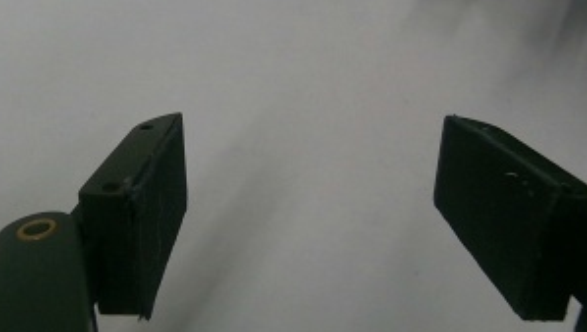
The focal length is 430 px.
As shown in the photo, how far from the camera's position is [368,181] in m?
0.179

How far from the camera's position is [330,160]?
0.585ft

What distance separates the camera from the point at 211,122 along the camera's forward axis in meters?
0.170

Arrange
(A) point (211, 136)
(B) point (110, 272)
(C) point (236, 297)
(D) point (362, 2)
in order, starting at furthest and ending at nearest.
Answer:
(D) point (362, 2) → (A) point (211, 136) → (C) point (236, 297) → (B) point (110, 272)

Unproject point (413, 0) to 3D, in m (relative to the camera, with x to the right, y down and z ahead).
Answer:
(0.067, -0.093, 0.238)

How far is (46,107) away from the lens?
0.153m

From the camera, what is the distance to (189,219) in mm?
151

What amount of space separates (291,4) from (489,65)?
11.1 centimetres

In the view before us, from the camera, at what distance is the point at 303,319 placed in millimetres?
148

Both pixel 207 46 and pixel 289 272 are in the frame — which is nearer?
pixel 289 272

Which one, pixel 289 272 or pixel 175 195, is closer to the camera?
pixel 175 195

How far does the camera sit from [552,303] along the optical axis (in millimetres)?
79

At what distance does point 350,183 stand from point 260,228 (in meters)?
0.043

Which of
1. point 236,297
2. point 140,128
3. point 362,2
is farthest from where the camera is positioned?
point 362,2

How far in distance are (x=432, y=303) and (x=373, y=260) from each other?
2.6 cm

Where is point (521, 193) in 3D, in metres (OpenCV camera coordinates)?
(0.041, 0.005, 0.080)

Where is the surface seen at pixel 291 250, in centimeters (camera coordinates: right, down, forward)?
(-0.1, 3.1, 15.7)

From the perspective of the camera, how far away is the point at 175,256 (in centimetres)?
14.5

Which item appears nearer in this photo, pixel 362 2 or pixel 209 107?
pixel 209 107

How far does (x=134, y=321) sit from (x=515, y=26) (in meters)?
0.253

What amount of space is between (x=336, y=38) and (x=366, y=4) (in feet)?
0.110

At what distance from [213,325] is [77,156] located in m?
0.076

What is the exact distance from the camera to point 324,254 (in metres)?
0.160
